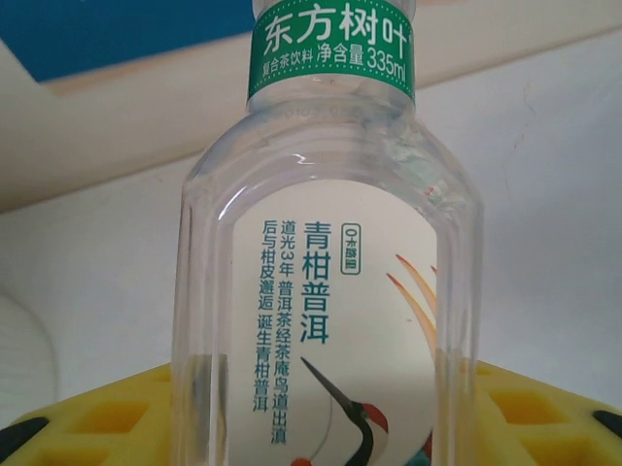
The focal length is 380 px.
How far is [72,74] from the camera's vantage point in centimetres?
30.9

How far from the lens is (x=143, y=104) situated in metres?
0.360

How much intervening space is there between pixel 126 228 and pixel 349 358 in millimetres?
377

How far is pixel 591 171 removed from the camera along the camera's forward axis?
0.443m

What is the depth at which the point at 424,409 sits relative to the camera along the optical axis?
7.3 cm

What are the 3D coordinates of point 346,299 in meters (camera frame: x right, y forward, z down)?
(0.007, 0.076, 0.013)

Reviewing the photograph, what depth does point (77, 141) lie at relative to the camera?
1.204ft

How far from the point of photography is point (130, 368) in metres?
0.338

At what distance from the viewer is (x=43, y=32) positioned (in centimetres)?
27.4

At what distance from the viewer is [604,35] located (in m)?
0.538

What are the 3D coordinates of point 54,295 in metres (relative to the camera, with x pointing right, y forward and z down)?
(-0.246, 0.362, 0.061)

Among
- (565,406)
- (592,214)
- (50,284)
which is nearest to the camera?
(565,406)

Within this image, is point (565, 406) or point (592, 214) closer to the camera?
point (565, 406)

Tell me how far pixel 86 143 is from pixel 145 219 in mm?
93

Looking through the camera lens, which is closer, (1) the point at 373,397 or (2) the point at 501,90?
(1) the point at 373,397

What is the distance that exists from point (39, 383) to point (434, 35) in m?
0.519

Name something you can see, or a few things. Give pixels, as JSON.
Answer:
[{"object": "clear bottle", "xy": [326, 292]}]

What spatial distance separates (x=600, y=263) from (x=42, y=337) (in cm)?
55.3
